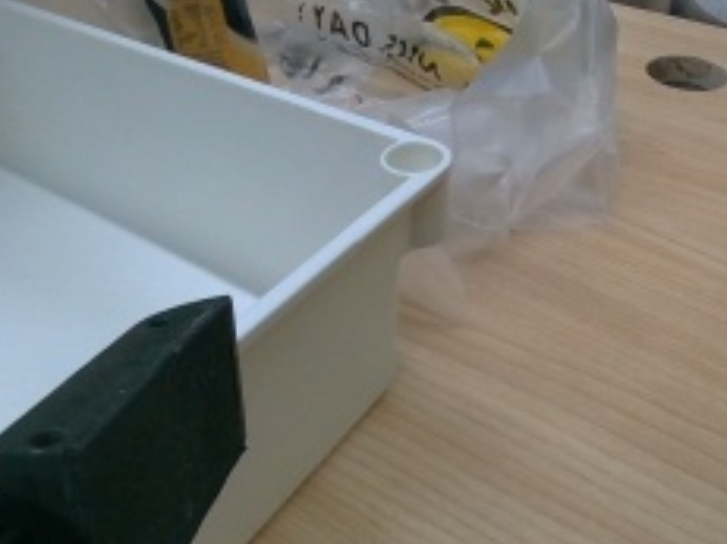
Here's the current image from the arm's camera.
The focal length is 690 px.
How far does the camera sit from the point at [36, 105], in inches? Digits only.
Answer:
12.0
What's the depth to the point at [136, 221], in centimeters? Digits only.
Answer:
29.6
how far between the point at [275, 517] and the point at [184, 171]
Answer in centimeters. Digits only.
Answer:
13.0
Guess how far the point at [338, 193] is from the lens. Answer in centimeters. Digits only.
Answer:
21.5
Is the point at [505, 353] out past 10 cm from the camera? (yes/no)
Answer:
Yes
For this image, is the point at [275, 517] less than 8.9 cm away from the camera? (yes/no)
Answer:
No
